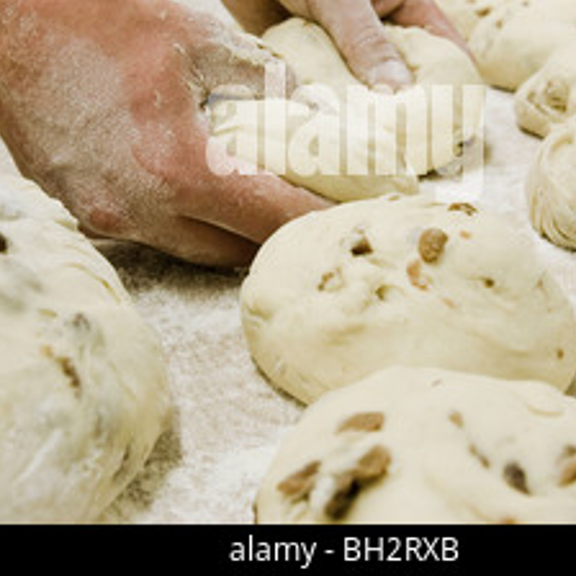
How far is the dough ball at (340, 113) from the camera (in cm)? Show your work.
Endpoints: (209, 113), (482, 136)
Physical span ≈ 13.1 cm
Apparent span = √((482 − 209)² + (136 − 113)²) = 274 px
Focal length ≈ 1240 px
Depth = focal length × physical span ÷ apparent span = 1240 × 13.1 ÷ 274 = 59.3 cm
